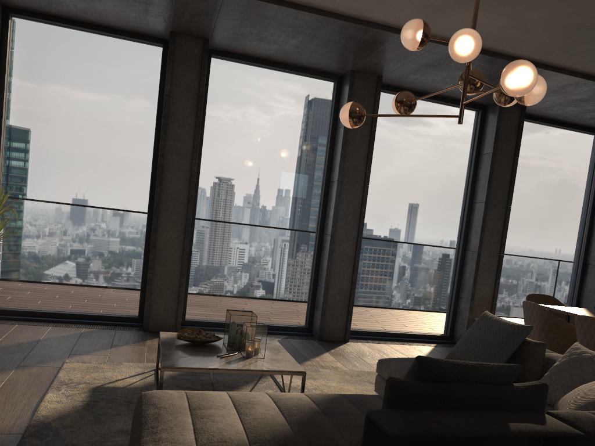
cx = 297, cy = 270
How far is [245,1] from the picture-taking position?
4143 millimetres

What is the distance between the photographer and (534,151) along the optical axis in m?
6.66

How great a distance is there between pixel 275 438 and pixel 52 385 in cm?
200

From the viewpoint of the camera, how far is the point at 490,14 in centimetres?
397

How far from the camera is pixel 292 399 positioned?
8.55ft

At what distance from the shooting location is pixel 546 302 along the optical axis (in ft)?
18.3

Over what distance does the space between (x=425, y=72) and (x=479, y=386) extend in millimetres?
4141

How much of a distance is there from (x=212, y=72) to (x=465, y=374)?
4453mm

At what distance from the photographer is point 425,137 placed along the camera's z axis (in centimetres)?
622

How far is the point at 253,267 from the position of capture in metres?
5.83

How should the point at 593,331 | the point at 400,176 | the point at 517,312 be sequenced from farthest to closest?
1. the point at 517,312
2. the point at 400,176
3. the point at 593,331

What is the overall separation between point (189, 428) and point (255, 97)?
4.30m

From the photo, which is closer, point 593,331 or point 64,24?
point 593,331

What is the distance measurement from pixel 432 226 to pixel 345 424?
14.6 ft

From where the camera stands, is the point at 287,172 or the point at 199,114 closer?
the point at 199,114

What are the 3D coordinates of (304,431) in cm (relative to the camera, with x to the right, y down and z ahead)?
(3, 71, 224)

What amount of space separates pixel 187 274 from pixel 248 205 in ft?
3.31

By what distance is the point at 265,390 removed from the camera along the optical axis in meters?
3.82

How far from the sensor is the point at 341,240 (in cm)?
579

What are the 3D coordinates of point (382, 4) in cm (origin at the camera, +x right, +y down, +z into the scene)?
(67, -208, 403)

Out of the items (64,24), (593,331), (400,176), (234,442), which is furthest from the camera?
(400,176)

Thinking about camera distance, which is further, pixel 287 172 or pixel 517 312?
pixel 517 312

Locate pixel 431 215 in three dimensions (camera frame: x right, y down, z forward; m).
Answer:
(1.66, -0.68, 6.36)
